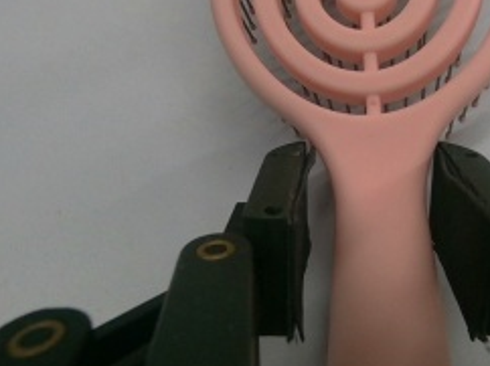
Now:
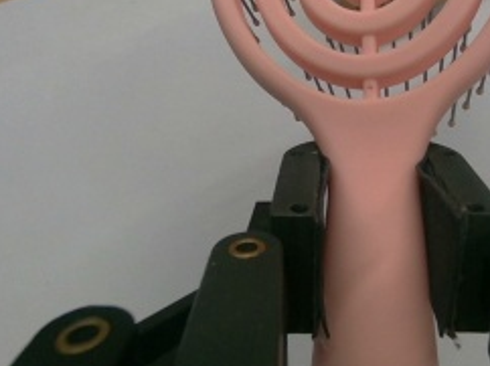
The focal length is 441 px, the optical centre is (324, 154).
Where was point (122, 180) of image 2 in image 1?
[156, 46]
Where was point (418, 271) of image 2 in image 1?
moved
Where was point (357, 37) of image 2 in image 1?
moved
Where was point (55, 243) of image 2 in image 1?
[62, 148]
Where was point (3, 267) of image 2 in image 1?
out of view
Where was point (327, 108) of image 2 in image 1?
moved
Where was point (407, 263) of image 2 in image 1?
moved
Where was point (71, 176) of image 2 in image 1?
[72, 39]
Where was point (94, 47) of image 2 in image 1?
out of view
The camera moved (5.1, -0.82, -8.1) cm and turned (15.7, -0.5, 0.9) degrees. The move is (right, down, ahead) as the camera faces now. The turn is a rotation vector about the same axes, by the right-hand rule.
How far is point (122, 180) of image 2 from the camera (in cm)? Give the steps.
In image 1: (156, 46)
Lens distortion: small
Corrected for the turn = (156, 46) rotated by (-15.7, 0.5, -0.9) degrees = (164, 172)
Parallax in x = 164 - 122 = 42 px
Pixels from centre = 164 - 324 = -160 px
Depth = (focal length · move right - pixels from centre · move ahead) / parallax = (441 · 5.1 - (-160) · (-8.1)) / 42 = (2249.1 - 1296) / 42 = 953.1 / 42 = 22.7 cm
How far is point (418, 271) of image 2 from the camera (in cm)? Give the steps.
In image 1: it moved, so can't triangulate
Depth ≈ 7.7 cm
